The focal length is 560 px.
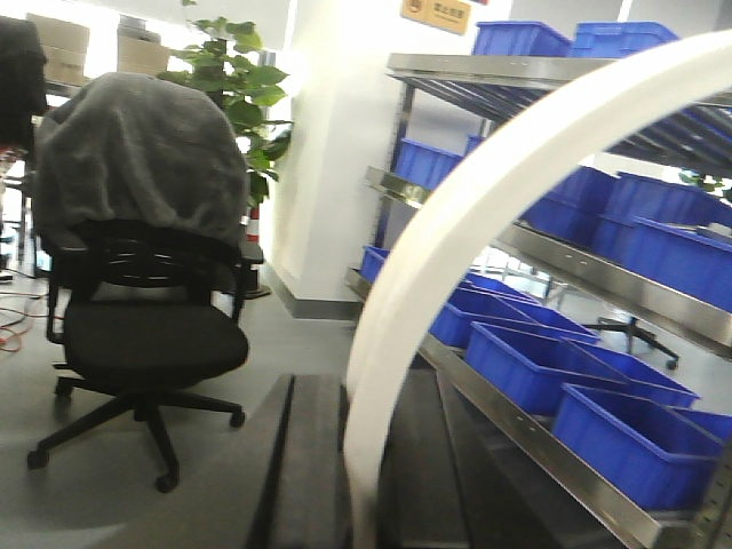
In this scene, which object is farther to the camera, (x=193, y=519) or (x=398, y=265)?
(x=398, y=265)

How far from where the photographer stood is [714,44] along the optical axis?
0.252ft

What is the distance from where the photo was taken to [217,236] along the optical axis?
75.29 inches

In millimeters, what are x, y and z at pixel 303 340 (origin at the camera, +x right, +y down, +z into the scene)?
(-253, 460, 2870)

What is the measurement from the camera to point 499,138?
0.281 ft

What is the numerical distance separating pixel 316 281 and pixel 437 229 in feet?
9.801

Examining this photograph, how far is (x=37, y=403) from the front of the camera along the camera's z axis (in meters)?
2.013

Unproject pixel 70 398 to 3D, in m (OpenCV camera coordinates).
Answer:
(-1.027, 0.541, 2.077)

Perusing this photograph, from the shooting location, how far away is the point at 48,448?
174.1 centimetres

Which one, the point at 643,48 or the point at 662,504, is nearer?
the point at 662,504

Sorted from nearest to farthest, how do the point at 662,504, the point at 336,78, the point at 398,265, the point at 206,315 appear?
the point at 398,265, the point at 662,504, the point at 206,315, the point at 336,78

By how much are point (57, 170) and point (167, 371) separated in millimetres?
685

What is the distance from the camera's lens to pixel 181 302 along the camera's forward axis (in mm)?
1979

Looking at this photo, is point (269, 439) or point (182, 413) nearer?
point (269, 439)

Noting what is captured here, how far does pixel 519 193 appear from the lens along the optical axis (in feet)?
0.253

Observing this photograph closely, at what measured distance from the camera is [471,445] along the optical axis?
8.4 centimetres

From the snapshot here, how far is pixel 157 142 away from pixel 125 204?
0.717 feet

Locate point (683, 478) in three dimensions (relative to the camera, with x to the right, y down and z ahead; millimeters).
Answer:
(660, 460, 1149)

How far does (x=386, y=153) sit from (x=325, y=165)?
318 millimetres

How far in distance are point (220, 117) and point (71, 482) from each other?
120.4 cm

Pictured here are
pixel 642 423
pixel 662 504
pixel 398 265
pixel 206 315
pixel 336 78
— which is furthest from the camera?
pixel 336 78

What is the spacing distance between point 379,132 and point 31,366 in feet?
6.042

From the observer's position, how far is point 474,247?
80 millimetres
